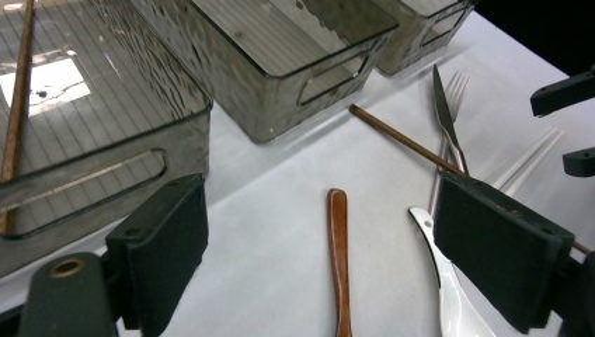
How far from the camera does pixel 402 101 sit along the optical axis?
0.334 m

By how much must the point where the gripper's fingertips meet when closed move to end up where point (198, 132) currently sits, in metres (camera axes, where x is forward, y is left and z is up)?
(0.070, 0.069, 0.029)

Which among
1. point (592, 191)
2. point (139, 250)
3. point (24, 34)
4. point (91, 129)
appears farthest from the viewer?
point (592, 191)

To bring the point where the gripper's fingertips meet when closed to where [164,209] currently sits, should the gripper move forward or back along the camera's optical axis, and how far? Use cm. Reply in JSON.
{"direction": "back", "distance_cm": 3.8}

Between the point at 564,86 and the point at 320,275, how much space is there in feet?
0.789

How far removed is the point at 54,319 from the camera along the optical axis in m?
0.048

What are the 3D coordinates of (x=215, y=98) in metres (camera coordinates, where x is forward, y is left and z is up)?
(0.273, 0.073, 0.063)

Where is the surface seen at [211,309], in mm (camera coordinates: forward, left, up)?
(188, 53, -87)

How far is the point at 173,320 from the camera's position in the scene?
0.181m

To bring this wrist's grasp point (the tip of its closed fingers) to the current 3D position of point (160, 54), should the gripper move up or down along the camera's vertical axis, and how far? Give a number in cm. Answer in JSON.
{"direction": "up", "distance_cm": 8.5}

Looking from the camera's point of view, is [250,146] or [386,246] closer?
[386,246]

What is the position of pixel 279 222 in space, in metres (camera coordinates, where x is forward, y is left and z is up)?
(0.229, 0.013, -0.040)

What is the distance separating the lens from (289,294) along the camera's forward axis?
0.204m

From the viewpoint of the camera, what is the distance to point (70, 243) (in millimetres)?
186

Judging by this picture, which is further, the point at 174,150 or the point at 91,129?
the point at 91,129

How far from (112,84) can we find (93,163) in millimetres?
144

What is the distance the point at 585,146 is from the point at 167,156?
0.467 meters

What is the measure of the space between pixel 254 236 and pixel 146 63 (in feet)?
0.535

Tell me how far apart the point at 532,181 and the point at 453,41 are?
226mm

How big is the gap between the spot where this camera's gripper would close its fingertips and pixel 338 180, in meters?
0.150

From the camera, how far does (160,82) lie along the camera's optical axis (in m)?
0.236

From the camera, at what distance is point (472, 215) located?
0.081 metres

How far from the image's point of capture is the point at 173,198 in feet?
0.267

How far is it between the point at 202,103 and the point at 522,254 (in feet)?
0.563

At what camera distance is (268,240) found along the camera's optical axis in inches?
8.64

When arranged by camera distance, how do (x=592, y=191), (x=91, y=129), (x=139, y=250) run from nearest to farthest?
1. (x=139, y=250)
2. (x=91, y=129)
3. (x=592, y=191)

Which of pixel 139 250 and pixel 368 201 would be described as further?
pixel 368 201
